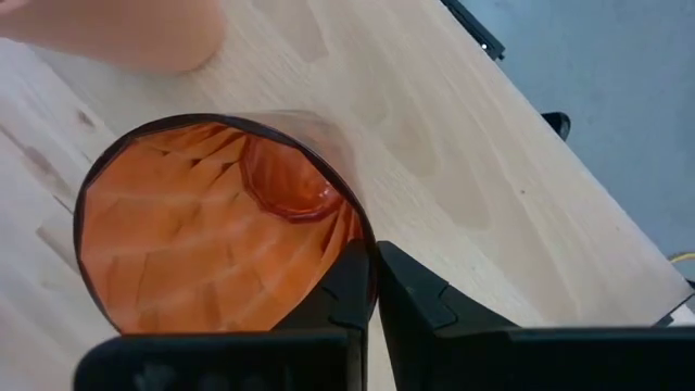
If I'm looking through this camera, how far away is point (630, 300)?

approx. 21.8 centimeters

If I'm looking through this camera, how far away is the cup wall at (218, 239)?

approx. 14.6 centimeters

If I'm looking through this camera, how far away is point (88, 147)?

approx. 36.6 centimeters

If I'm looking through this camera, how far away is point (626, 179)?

approx. 110.2 centimeters

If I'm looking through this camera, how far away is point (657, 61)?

approx. 107.8 centimeters

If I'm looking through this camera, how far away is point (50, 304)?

approx. 38.2 centimeters

